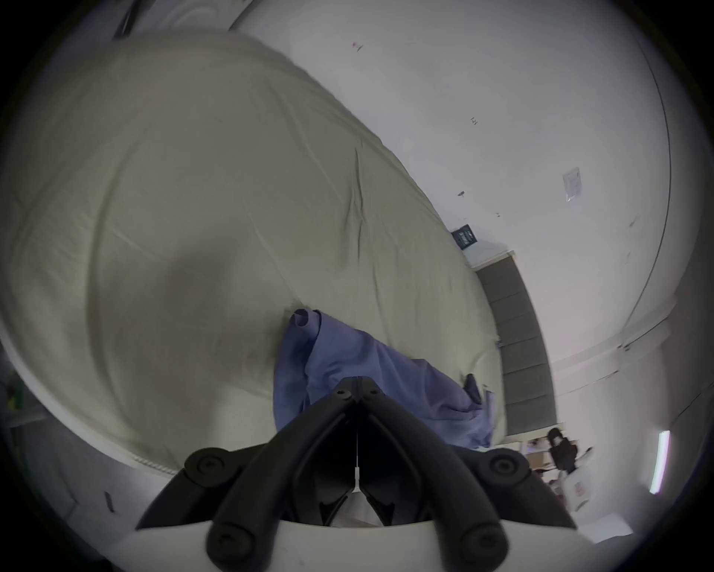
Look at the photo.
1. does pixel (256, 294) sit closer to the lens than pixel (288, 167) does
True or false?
True
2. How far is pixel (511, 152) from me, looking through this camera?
Roughly 78.0cm from the viewpoint.
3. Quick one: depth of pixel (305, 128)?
The depth is 30.2cm.
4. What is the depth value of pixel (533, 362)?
80.4cm from the camera.
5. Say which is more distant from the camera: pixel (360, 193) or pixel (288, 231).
My answer is pixel (360, 193).
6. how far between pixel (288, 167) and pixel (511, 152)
I'd say 119.6cm.
